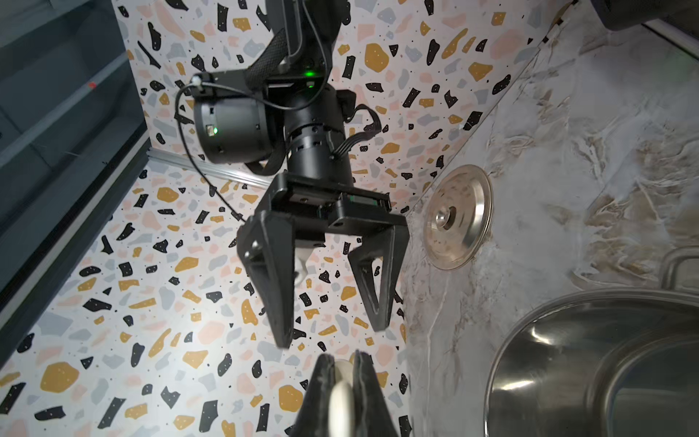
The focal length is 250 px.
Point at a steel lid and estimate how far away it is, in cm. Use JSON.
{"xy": [459, 208], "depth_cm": 61.3}
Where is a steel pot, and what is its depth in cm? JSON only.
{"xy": [595, 367], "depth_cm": 30.6}
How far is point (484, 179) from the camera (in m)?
0.561
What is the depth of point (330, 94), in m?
0.220
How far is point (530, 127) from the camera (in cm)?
47.7
